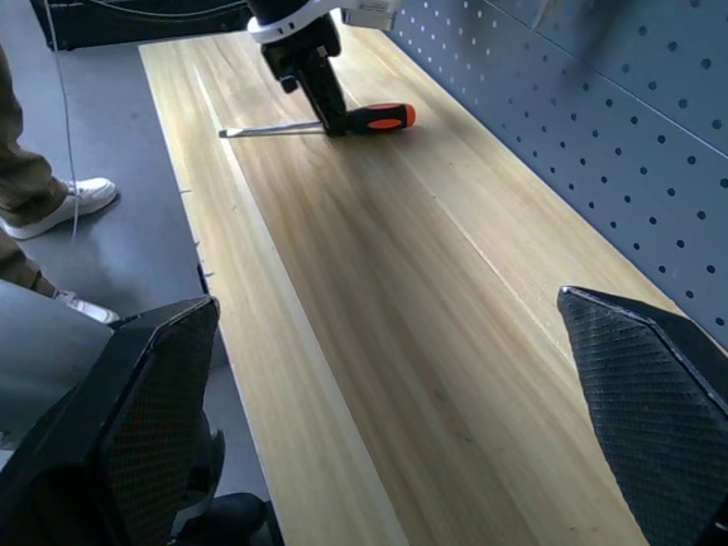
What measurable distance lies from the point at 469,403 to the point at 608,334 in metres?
0.201

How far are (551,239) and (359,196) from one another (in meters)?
0.150

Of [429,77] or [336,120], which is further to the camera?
[429,77]

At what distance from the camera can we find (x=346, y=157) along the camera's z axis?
433 mm

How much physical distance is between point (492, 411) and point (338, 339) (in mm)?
97

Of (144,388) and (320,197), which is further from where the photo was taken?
(320,197)

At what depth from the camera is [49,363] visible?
32.6cm

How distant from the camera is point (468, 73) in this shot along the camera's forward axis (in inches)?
19.48

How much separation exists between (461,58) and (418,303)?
0.295 m

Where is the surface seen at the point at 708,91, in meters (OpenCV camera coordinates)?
(0.197, -0.104, 0.290)

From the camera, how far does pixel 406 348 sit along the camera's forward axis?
11.87 inches

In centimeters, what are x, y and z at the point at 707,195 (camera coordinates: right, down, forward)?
(20.9, -4.7, 30.9)

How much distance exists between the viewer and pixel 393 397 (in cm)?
27.7

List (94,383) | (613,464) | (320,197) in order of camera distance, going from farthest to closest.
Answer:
(320,197)
(613,464)
(94,383)

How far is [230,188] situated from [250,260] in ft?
0.276

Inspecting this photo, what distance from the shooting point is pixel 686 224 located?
1.072 feet

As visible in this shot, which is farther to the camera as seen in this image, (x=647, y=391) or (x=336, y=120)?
(x=336, y=120)

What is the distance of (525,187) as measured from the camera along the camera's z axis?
0.422 m

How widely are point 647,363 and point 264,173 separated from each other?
0.369 meters

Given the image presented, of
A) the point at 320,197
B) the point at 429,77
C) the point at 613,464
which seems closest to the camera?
the point at 613,464

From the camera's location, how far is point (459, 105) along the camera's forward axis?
20.01 inches

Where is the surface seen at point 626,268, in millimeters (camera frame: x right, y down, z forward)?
(187, -3, 361)

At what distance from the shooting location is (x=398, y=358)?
0.296m
